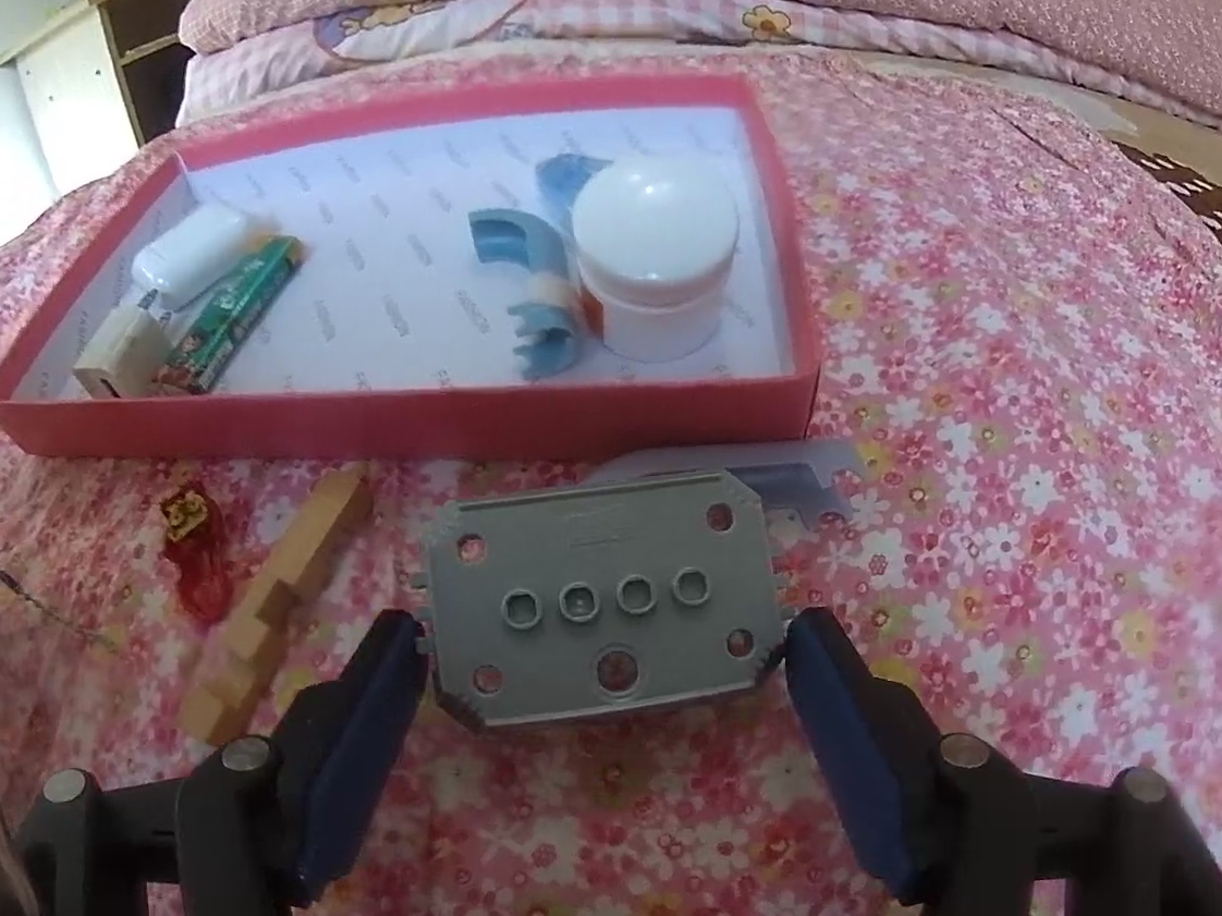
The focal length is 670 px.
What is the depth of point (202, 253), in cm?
21.9
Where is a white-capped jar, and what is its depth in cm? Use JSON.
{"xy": [654, 222], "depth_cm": 15.2}
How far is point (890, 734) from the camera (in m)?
0.078
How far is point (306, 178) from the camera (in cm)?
27.9
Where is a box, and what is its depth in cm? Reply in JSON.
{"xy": [376, 355], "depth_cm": 19.7}
